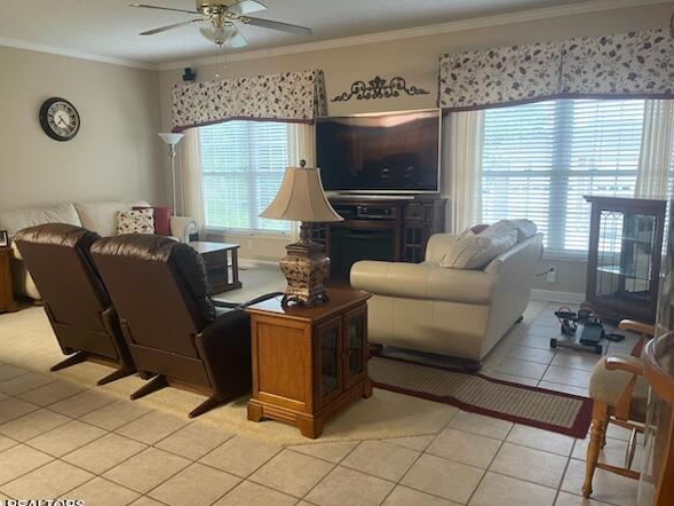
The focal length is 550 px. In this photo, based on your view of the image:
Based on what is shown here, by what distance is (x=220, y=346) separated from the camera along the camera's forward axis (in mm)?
2875

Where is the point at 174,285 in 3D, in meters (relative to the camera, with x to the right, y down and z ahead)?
(-0.80, 0.16, 2.68)

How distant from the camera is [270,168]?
6934mm

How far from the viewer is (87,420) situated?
291 centimetres

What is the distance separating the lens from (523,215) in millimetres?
5402

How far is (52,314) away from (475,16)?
4407mm

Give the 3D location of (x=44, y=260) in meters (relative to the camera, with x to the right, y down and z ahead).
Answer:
(-1.76, 0.04, 3.27)

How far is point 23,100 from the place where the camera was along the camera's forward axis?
5.96 metres

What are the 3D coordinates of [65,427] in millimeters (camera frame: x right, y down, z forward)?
(-1413, 909, 2836)

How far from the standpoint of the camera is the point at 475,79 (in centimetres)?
529

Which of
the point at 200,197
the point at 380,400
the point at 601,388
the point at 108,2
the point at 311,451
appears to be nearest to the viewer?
the point at 601,388

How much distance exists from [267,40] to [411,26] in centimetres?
160

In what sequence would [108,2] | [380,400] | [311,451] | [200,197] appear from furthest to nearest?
[200,197] > [108,2] > [380,400] > [311,451]

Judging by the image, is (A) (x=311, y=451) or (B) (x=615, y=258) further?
(B) (x=615, y=258)

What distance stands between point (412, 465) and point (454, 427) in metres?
0.44

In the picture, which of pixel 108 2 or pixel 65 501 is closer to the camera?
pixel 65 501

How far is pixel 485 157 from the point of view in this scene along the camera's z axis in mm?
5499

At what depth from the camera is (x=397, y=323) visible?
366 cm

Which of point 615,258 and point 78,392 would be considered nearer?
point 78,392

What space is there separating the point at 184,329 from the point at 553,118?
401cm

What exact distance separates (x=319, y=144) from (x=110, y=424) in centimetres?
409

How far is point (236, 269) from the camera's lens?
588cm

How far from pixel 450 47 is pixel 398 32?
1.89 feet
